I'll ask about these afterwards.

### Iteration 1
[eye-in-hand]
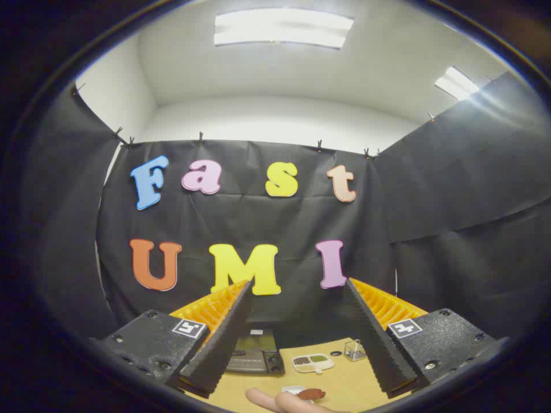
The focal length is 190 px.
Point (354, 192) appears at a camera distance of 109.1 cm.
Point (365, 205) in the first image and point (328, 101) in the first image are 183.2 cm apart.
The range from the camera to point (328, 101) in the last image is 198.0 cm.

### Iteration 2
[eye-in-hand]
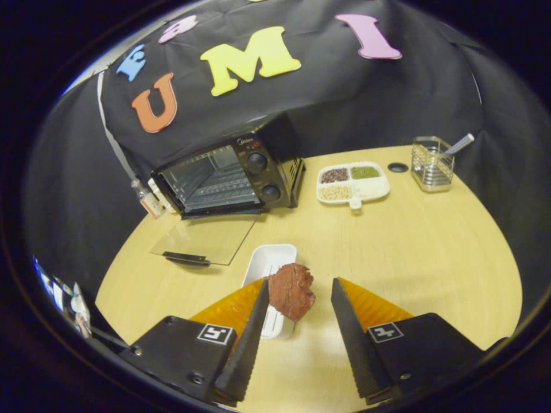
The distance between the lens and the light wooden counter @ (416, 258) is 20.6 cm.
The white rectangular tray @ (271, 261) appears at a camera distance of 28.0 cm.
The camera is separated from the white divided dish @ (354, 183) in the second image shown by 37.7 cm.

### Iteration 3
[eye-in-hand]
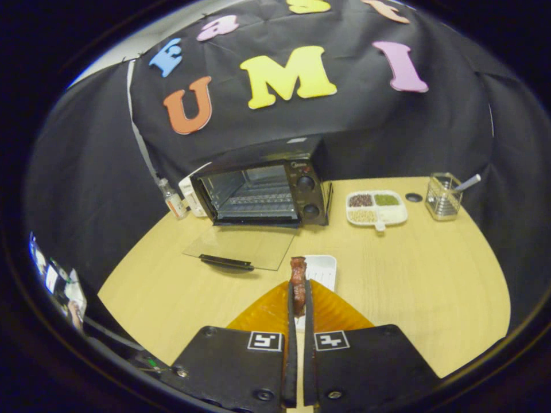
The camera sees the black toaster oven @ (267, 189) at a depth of 61.4 cm.
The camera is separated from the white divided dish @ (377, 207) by 42.6 cm.
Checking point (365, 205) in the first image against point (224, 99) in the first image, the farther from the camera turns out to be point (224, 99) in the first image.

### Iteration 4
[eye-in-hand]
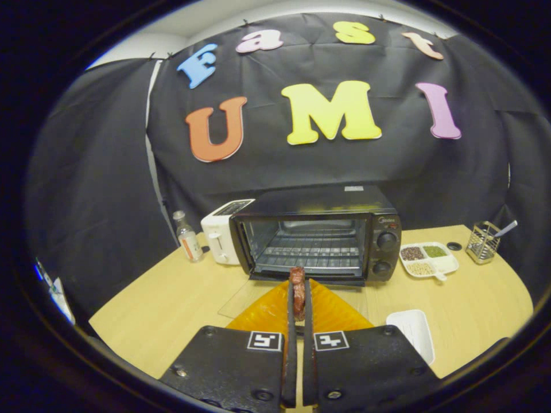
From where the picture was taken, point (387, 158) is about 56.4 cm away.
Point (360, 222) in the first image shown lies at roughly 101.9 cm from the camera.

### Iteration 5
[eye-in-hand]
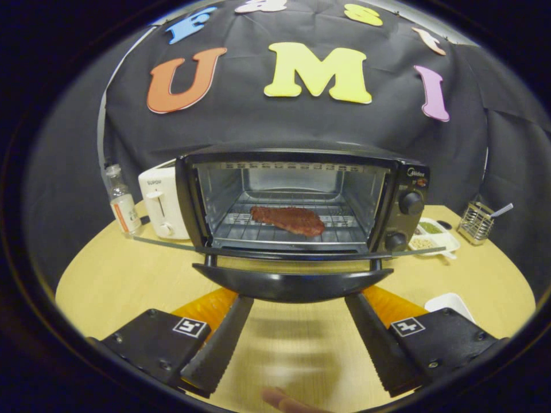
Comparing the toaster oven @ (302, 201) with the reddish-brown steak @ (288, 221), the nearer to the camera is the reddish-brown steak.
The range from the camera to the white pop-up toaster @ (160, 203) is 30.5 cm.
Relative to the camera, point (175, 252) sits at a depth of 31.7 cm.

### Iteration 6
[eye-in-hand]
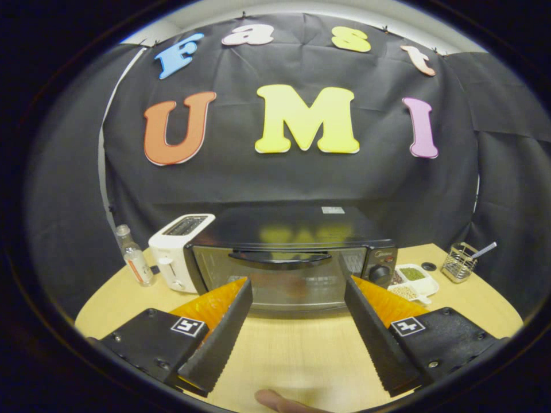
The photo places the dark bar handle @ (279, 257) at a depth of 24.4 cm.
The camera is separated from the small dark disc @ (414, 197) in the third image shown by 42.6 cm.
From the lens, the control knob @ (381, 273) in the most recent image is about 23.1 cm away.
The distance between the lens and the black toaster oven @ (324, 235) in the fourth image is 52.3 cm.
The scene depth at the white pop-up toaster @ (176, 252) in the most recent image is 33.6 cm.
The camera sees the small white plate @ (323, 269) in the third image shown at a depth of 31.8 cm.
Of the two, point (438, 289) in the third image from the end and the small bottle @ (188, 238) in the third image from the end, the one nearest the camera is point (438, 289) in the third image from the end.
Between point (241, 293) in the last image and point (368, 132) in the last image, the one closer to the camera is point (241, 293) in the last image.
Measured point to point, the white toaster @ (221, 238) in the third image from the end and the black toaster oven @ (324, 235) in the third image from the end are 29.6 cm apart.
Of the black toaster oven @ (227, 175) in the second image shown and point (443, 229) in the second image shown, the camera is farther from the black toaster oven @ (227, 175) in the second image shown.
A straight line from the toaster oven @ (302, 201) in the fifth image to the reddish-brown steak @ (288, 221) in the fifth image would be 13.4 cm long.
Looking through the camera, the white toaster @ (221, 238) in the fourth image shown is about 48.7 cm away.
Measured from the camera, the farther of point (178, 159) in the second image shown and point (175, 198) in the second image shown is point (175, 198) in the second image shown.
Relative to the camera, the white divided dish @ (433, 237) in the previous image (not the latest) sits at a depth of 29.8 cm.
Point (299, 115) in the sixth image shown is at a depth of 55.4 cm.
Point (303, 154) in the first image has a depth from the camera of 116.4 cm.
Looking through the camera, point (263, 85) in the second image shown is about 52.4 cm away.
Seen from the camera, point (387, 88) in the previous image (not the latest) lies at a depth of 42.2 cm.
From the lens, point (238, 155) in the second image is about 32.2 cm away.
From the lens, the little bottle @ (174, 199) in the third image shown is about 66.1 cm away.
